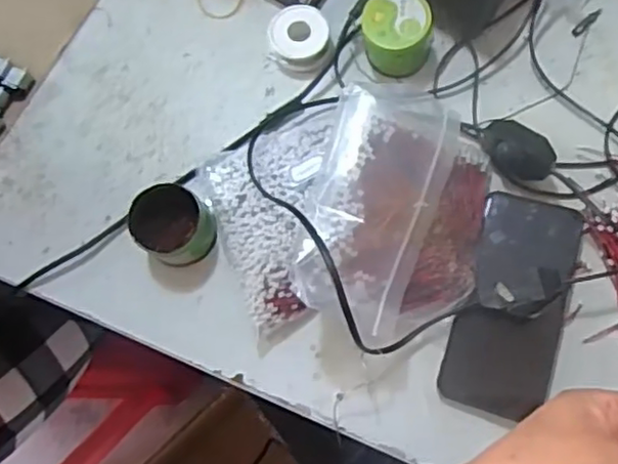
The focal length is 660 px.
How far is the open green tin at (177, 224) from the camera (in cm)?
52.6
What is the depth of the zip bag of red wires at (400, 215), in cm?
48.8
